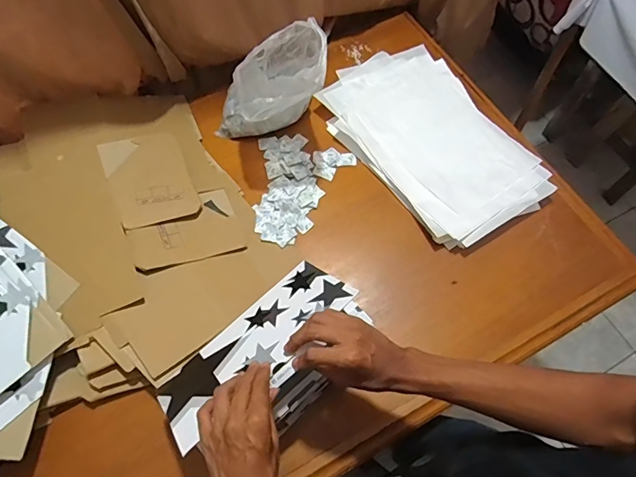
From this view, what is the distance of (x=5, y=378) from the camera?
0.614m

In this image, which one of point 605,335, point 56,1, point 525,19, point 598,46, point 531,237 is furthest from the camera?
point 525,19

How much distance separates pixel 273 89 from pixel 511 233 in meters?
0.503

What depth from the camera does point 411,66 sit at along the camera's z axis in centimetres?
96.0

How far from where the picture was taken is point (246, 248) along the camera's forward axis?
0.786 m

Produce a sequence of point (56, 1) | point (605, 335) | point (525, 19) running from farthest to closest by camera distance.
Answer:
point (525, 19) → point (605, 335) → point (56, 1)

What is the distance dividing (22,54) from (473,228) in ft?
2.648

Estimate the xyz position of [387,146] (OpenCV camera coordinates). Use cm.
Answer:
(13.7, -18.1, 86.8)

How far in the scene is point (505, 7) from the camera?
188.7cm

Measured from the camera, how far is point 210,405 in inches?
19.69

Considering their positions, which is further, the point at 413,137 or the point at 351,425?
the point at 413,137

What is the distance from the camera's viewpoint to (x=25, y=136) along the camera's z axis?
2.687 feet

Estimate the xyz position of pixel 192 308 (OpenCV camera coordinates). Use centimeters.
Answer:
(-20.3, 11.3, 71.4)

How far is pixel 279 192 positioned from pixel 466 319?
16.29 inches

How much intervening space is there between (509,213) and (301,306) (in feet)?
1.455

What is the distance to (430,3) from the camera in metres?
1.032

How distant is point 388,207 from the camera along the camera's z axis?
0.839 metres

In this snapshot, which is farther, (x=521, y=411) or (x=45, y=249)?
(x=45, y=249)

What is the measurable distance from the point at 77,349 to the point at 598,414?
67.7cm

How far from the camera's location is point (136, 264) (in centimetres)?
71.4

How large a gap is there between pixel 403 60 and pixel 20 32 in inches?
27.86

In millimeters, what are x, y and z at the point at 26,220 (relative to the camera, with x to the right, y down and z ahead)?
(-476, -30, 722)

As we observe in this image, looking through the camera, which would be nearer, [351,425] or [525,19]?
[351,425]
